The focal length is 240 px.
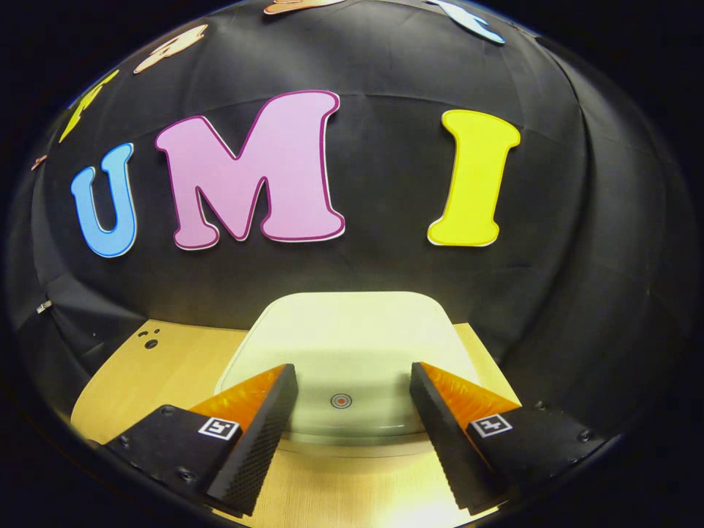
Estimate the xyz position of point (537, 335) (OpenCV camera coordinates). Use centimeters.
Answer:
(53.3, 22.6, 49.0)

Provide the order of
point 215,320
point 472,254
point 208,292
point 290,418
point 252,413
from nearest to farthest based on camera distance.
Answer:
point 252,413 < point 290,418 < point 472,254 < point 208,292 < point 215,320

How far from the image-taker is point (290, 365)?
0.475 feet

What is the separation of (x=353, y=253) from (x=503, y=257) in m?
0.323

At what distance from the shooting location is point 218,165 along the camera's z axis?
0.321 m

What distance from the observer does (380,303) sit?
0.862 ft

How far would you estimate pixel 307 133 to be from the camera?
308 millimetres

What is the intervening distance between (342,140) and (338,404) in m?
0.373

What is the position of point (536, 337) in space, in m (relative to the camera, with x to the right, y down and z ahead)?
(0.533, 0.234, 0.492)

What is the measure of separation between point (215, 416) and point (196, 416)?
0.46 inches

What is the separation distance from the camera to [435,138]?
0.315m

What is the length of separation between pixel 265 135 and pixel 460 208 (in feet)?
1.167

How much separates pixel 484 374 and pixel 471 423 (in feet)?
1.503

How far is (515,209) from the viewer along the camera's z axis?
37.5cm

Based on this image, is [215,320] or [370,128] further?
[215,320]

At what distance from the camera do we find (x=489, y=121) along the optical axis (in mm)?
285

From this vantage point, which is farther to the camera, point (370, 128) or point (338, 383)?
point (370, 128)

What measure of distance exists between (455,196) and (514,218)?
0.150m

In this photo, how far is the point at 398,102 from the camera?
0.283 m

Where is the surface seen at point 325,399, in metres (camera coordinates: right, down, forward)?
(-0.018, 0.104, 0.135)

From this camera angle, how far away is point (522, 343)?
53.8cm

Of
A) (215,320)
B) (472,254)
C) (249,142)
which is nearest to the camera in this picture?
(249,142)

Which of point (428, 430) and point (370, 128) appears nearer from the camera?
point (428, 430)
